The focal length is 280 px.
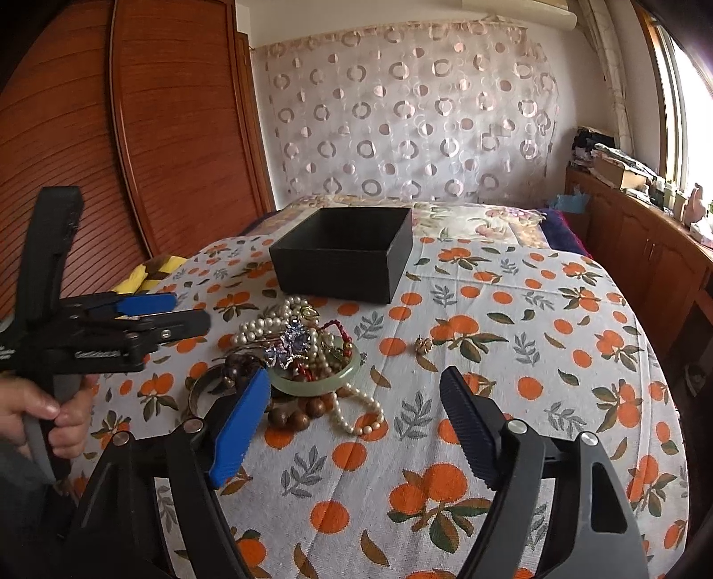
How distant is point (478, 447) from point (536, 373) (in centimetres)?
14.7

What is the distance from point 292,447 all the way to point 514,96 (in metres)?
2.247

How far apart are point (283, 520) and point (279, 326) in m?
0.160

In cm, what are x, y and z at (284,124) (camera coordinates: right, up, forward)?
(-58.2, 146.8, 189.2)

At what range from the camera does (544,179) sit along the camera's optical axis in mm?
1564

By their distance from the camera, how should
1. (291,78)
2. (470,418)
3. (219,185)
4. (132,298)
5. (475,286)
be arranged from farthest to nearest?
(291,78)
(219,185)
(475,286)
(132,298)
(470,418)

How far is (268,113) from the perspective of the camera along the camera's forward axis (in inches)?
72.99

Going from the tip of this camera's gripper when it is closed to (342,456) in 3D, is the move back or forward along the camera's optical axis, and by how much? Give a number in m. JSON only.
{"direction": "forward", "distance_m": 0.020}

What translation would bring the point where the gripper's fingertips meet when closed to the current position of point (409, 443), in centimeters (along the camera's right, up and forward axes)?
(3.2, -5.2, 2.1)

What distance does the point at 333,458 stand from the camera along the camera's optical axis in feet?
0.486

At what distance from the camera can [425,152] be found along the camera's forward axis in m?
1.792

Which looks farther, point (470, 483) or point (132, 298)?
point (132, 298)

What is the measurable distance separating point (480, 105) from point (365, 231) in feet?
6.258

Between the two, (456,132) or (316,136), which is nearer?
(456,132)

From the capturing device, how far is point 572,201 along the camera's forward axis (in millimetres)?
1254

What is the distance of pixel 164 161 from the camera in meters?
0.739

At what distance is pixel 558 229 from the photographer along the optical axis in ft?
3.137

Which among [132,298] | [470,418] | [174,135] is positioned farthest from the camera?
[174,135]

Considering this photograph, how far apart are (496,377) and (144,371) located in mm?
330

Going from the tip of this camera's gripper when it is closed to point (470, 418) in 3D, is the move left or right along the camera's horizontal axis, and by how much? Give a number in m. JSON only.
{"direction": "right", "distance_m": 0.036}

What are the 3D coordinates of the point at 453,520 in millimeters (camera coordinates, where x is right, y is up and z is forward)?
(53, -118, 105)

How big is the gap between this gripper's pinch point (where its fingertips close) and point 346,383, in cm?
5.7

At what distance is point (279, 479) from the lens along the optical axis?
0.452ft

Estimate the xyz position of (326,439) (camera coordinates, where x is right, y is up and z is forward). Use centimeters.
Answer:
(-1.8, -8.9, 15.9)

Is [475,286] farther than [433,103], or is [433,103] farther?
[433,103]

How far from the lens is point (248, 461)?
0.485ft

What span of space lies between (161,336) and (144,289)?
558 millimetres
